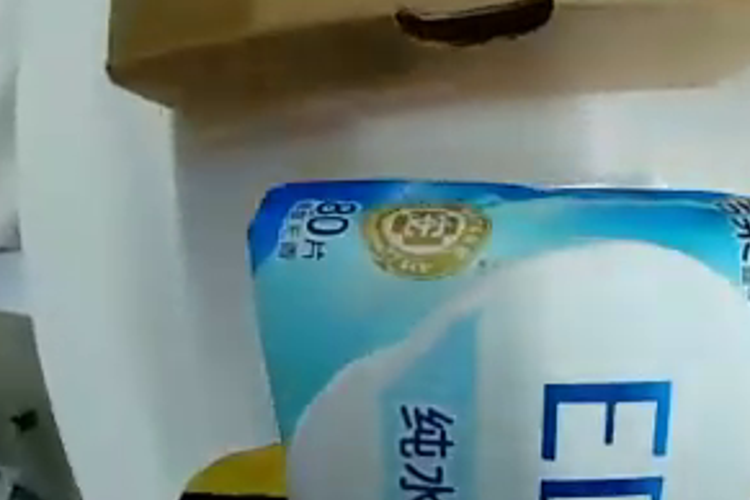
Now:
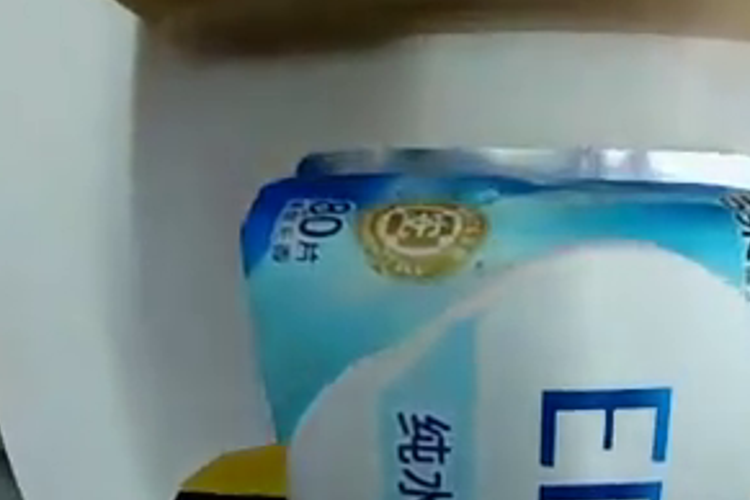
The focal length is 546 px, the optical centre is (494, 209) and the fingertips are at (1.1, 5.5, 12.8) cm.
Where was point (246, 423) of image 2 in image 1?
[266, 425]
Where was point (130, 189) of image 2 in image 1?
[178, 242]
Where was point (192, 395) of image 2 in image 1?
[221, 406]
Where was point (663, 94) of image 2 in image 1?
[606, 133]
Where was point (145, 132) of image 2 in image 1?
[186, 194]
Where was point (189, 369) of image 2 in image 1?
[220, 384]
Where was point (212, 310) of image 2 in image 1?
[243, 332]
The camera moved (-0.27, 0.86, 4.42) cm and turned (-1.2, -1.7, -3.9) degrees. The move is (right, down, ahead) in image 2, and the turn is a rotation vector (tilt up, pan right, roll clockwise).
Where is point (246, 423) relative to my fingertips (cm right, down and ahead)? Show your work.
In image 1: (266, 425)
Lens distortion: too large to triangulate
Depth ≈ 13.8 cm
Right of the camera ≈ -7.2 cm
Down from the camera ≈ 6.3 cm
From the fingertips = (right, down, depth) − fingertips = (-7.2, 6.3, 13.8) − (1.1, 5.5, 12.8) = (-8.3, 0.8, 1.0) cm
Between the fingers? no
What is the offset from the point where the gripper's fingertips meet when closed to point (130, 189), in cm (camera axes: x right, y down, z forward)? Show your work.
In image 1: (178, 242)
Lens distortion: too large to triangulate
Depth ≈ 13.5 cm
Right of the camera ≈ -10.8 cm
Down from the camera ≈ -0.6 cm
From the fingertips = (right, down, depth) − fingertips = (-10.8, -0.6, 13.5) − (1.1, 5.5, 12.8) = (-11.9, -6.1, 0.7) cm
Between the fingers? no
